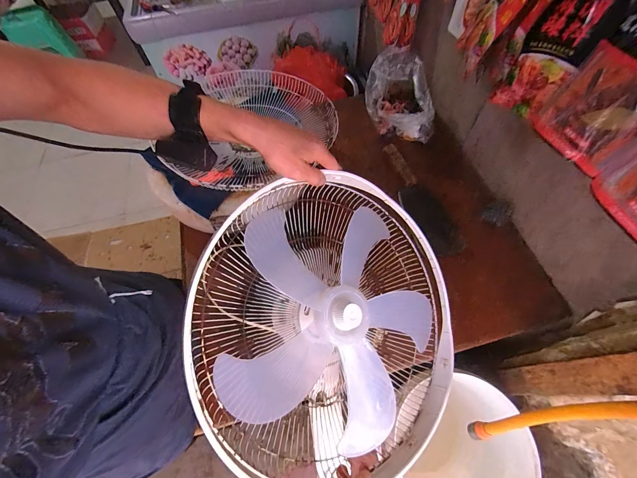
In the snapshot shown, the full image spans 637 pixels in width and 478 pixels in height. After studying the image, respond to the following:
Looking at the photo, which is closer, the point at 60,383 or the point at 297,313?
the point at 60,383

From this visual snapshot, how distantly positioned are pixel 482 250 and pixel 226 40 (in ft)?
4.29

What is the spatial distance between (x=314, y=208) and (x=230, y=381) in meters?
0.30

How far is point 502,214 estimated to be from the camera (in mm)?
684

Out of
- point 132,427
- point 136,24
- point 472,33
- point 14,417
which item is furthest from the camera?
point 136,24

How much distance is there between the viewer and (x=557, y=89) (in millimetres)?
459

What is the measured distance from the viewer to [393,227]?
1.838 feet

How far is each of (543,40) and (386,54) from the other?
49.8cm

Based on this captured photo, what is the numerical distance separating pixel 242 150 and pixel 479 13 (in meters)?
0.59

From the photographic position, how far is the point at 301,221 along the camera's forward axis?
19.78 inches

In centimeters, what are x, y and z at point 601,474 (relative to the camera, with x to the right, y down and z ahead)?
(51.3, 42.6, 51.3)

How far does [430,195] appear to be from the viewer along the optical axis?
74.9 centimetres

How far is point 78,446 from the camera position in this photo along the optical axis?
0.28 metres

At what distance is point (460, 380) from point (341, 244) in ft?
1.87

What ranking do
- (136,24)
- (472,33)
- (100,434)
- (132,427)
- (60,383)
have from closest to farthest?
(60,383) < (100,434) < (132,427) < (472,33) < (136,24)

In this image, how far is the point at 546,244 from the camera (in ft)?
2.14

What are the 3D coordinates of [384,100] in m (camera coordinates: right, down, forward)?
(0.199, -0.414, 0.850)

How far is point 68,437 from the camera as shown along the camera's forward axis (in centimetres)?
27.1

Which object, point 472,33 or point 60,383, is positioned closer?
point 60,383

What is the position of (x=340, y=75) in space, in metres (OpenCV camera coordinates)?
(0.091, -0.663, 1.149)

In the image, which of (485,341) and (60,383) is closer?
(60,383)

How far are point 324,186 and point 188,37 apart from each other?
3.811ft

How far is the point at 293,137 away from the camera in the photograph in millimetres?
373
